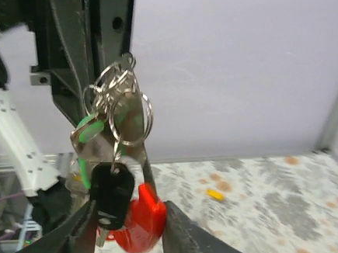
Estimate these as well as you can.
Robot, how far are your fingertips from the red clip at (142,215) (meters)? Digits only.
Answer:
0.014
